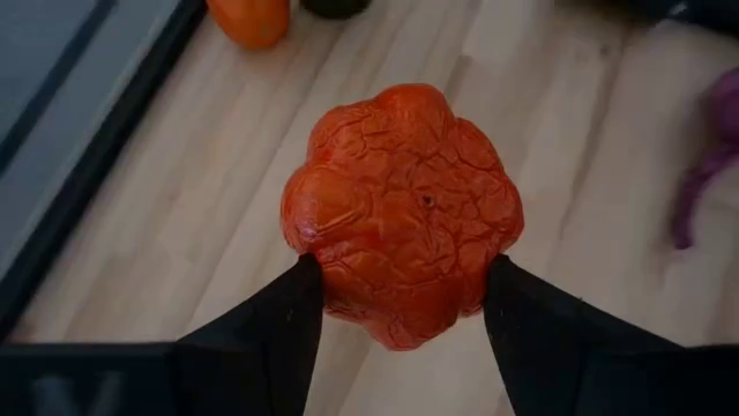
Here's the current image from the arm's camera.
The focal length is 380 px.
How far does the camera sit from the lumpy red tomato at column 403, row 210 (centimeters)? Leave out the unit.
10.3
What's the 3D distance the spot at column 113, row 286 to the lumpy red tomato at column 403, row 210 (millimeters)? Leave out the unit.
314
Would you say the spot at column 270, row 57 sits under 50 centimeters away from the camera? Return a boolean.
True
